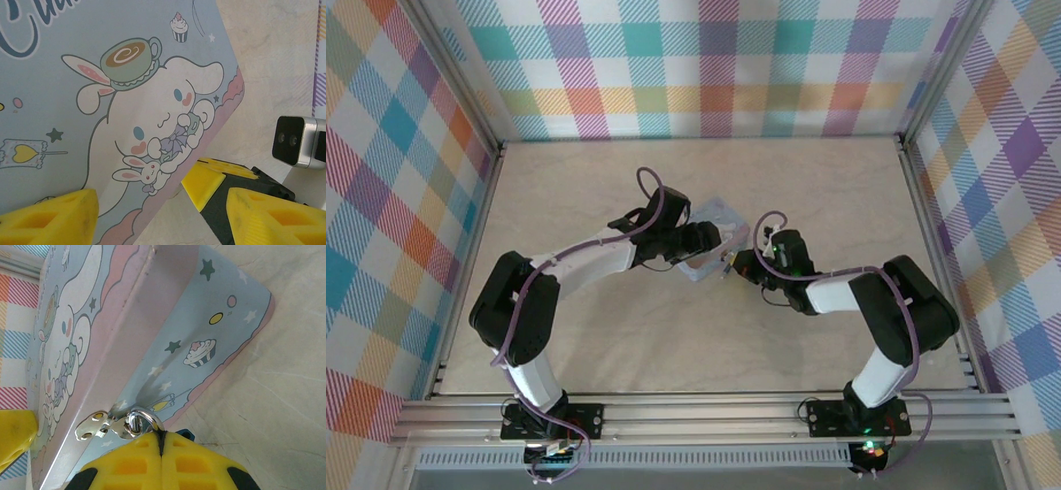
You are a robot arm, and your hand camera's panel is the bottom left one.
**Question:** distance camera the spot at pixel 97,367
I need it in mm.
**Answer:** 71 mm

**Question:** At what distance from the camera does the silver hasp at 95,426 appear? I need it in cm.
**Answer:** 9.5 cm

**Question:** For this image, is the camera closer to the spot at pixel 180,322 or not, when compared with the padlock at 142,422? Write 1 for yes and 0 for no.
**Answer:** 1

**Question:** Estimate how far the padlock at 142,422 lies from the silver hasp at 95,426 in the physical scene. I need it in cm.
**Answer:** 2.3 cm

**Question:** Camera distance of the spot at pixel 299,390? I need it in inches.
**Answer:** 3.5 in

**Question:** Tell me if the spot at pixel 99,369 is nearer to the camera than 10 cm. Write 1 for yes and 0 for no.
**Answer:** 1

